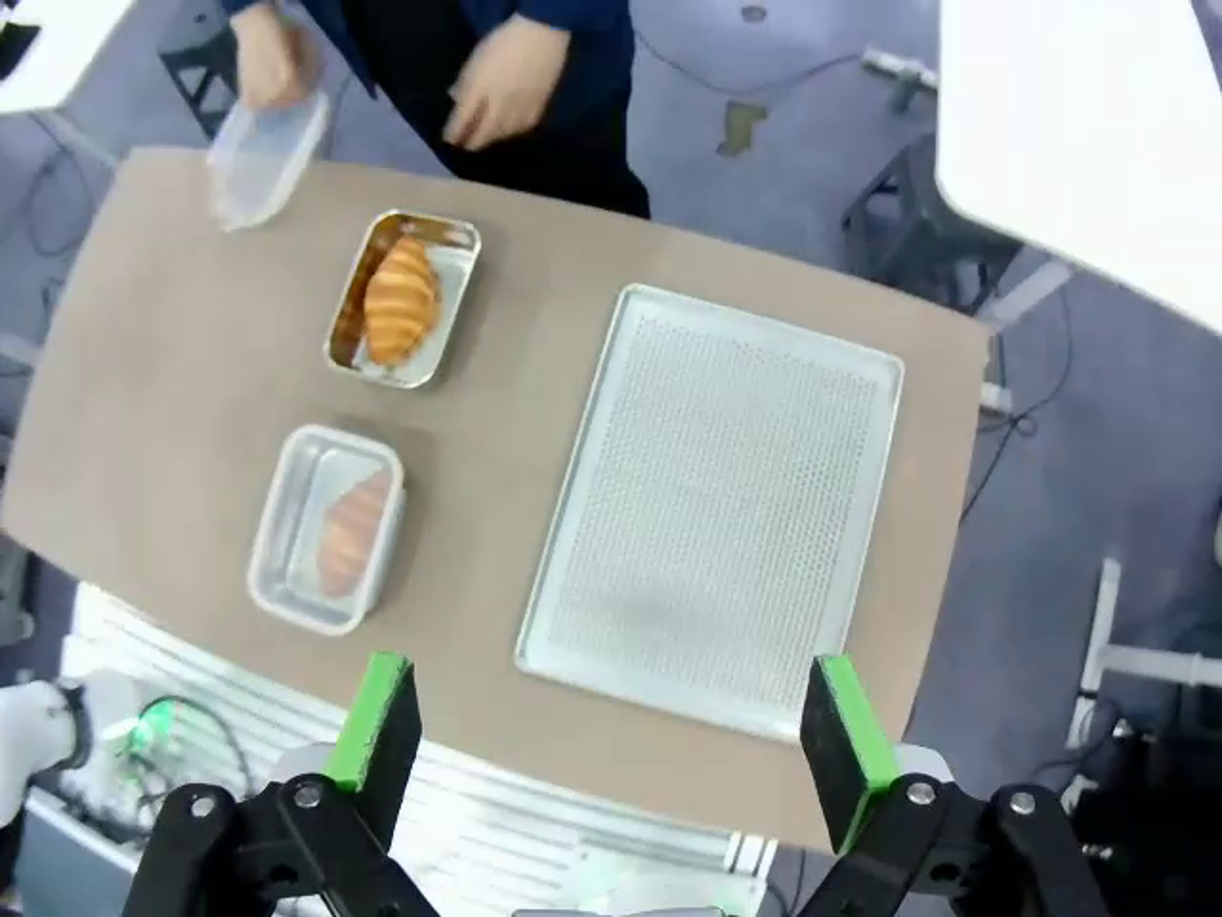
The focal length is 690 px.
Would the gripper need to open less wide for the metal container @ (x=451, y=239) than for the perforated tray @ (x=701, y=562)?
yes
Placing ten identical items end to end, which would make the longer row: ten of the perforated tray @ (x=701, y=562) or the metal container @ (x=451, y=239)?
the perforated tray
